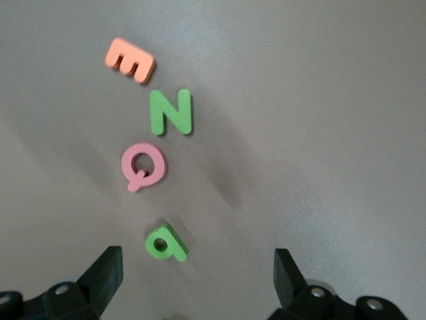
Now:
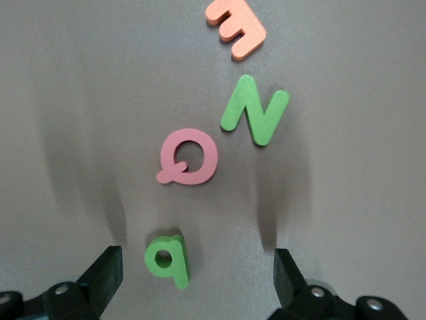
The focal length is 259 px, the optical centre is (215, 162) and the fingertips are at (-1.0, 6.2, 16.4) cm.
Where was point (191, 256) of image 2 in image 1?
[181, 235]
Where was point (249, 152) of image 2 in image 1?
[183, 142]
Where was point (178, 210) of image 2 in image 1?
[156, 205]
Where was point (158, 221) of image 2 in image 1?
[145, 217]
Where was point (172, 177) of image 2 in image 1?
[139, 184]
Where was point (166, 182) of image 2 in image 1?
[136, 189]
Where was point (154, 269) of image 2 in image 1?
[156, 254]
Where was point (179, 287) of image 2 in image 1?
[181, 260]
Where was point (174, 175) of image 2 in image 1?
[139, 182]
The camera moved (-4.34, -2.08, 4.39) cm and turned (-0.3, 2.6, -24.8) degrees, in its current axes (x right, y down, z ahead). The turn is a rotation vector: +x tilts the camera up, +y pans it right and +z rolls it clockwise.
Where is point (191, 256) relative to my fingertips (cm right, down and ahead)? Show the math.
Same point in image 1: (181, 235)
Lens distortion: small
Corrected for the turn = (181, 235) rotated by (0.3, -2.6, 24.8) degrees = (142, 211)
Shift in x = 142 - 191 = -49 px
Pixels from centre = 142 - 215 = -73 px
Depth = (focal length * move right - pixels from centre * move ahead) / shift = (259 * (-4.34) - (-73) * 4.39) / (-49) = (-1124.06 - (-320.47)) / (-49) = -803.59 / (-49) = 16.4 cm
Right of the camera = (x - centre x) * depth / focal length = (191 - 215) * 16.4 / 259 = -1.5 cm
Down from the camera = (y - centre y) * depth / focal length = (256 - 162) * 16.4 / 259 = 6.0 cm
Offset = (right, down, depth) - fingertips = (-1.5, 6.0, 16.4) - (-1.0, 6.2, 16.4) = (-0.5, -0.2, 0.0) cm
Is that point where the fingertips would close? yes
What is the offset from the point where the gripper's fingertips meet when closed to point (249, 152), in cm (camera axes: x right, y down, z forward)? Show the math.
Same point in image 1: (183, 142)
Lens distortion: small
Corrected for the turn = (183, 142) rotated by (0.3, -2.6, 24.8) degrees = (183, 126)
Shift in x = 183 - 249 = -66 px
Pixels from centre = 183 - 215 = -32 px
Depth = (focal length * move right - pixels from centre * move ahead) / shift = (259 * (-4.34) - (-32) * 4.39) / (-66) = (-1124.06 - (-140.48)) / (-66) = -983.58 / (-66) = 14.9 cm
Right of the camera = (x - centre x) * depth / focal length = (249 - 215) * 14.9 / 259 = 2.0 cm
Down from the camera = (y - centre y) * depth / focal length = (152 - 162) * 14.9 / 259 = -0.6 cm
Offset = (right, down, depth) - fingertips = (2.0, -0.6, 14.9) - (-1.0, 6.2, 16.4) = (3.0, -6.8, -1.5) cm
Is that point where the fingertips would close? no
